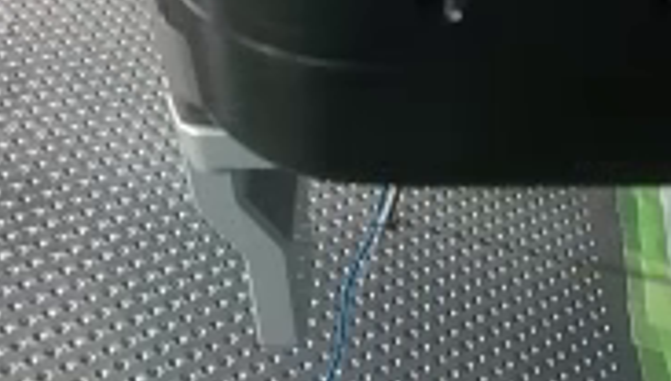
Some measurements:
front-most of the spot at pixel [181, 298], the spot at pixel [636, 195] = the spot at pixel [181, 298]
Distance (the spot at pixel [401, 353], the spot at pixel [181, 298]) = 14.9 centimetres
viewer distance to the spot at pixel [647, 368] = 78.2 centimetres
